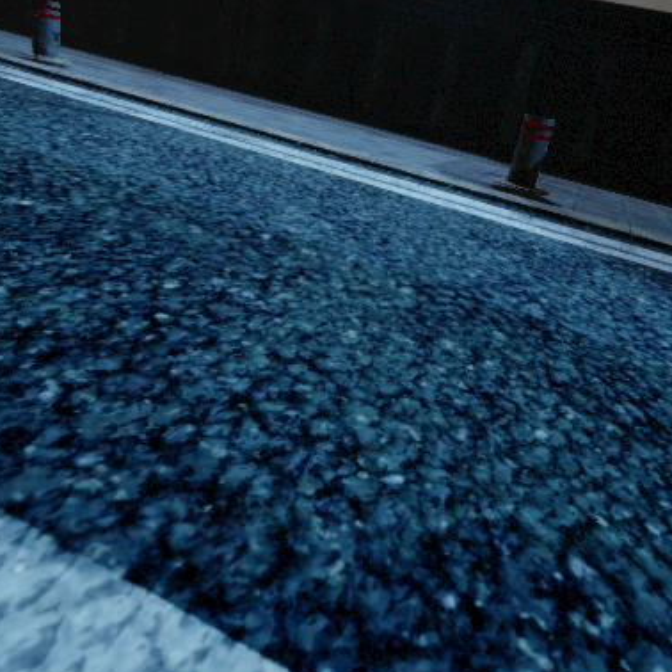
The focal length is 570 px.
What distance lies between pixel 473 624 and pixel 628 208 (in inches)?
202

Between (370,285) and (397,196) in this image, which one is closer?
(370,285)

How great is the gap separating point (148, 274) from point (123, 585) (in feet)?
3.05

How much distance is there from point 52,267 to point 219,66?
7.56 metres

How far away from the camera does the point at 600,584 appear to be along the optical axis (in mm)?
810

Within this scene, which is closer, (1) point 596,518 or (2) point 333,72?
(1) point 596,518

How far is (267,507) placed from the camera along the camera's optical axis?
836 millimetres

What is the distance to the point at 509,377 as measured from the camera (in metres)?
1.34

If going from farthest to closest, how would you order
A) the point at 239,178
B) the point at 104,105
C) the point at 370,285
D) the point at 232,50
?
the point at 232,50 → the point at 104,105 → the point at 239,178 → the point at 370,285

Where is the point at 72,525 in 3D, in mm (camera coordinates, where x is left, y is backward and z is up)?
(315, -757, -222)

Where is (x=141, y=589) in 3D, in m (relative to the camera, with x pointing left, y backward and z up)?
(0.21, -0.69, -0.27)

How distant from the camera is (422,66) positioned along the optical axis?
675cm

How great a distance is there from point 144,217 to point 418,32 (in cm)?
607

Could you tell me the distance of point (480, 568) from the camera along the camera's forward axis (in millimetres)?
801

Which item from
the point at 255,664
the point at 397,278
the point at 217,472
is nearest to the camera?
the point at 255,664

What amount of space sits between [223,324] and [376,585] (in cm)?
72

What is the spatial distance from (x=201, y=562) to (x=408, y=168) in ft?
12.5

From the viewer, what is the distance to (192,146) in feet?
10.6

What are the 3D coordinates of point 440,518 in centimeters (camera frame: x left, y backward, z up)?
(-16, -87, -27)

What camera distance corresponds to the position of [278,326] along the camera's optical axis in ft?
4.44

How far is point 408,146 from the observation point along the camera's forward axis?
5877 mm

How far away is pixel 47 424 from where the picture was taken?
0.91 meters

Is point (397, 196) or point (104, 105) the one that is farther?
point (104, 105)
